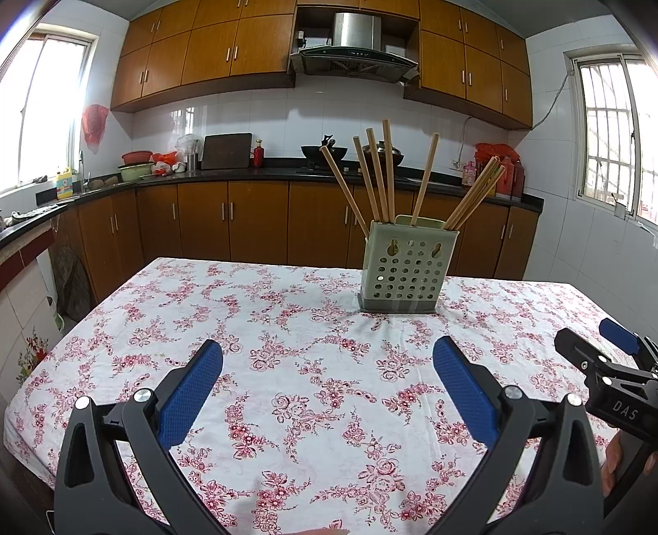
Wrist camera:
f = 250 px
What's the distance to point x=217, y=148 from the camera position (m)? Around 1.74 meters.
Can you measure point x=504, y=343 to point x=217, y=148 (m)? 2.14 meters
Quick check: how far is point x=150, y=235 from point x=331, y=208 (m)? roughly 1.31 meters
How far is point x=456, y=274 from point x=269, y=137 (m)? They're about 1.76 meters apart.
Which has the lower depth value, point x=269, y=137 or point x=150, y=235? Point x=150, y=235 is closest.
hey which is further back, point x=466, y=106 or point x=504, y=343 That's point x=466, y=106.
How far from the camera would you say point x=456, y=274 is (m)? About 1.67 meters.
